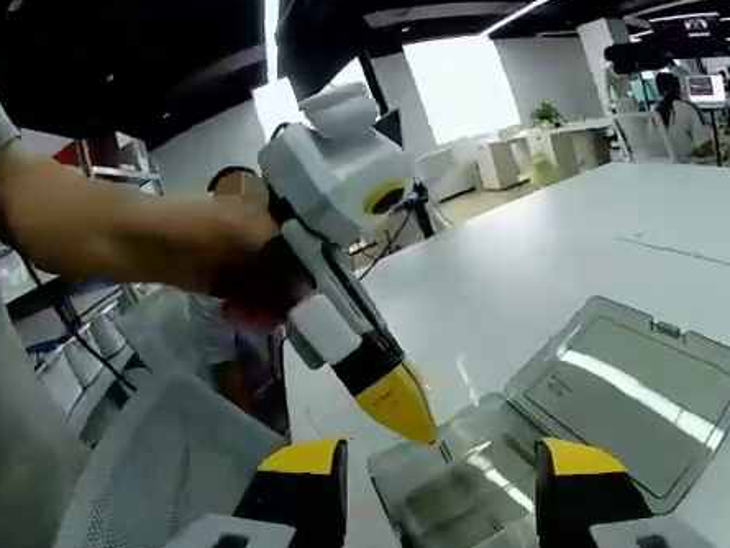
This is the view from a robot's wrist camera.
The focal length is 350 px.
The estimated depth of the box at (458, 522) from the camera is 0.192 meters.
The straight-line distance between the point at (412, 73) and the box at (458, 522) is 5.013 meters.
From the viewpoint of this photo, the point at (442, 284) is 0.590 meters away.
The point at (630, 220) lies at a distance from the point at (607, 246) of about 0.132 meters.
